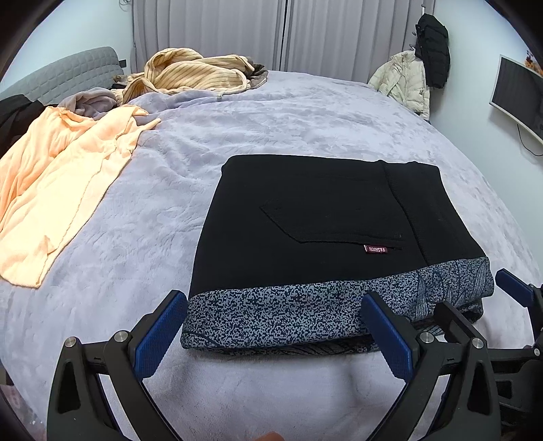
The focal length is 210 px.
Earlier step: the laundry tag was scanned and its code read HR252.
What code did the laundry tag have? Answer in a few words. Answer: HR252
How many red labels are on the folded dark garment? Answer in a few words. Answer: One red label
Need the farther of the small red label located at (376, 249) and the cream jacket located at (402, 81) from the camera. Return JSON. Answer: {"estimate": "cream jacket"}
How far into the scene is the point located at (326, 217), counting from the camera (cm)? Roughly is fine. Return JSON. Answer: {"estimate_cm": 16}
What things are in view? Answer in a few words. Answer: Bed, folded dark garment, other clothes, curtains, hanging jackets, wall screen, gripper
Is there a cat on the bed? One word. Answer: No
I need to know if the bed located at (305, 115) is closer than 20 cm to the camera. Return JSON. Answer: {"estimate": false}
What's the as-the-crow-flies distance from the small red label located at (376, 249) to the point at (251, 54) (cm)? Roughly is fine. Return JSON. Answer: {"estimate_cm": 184}
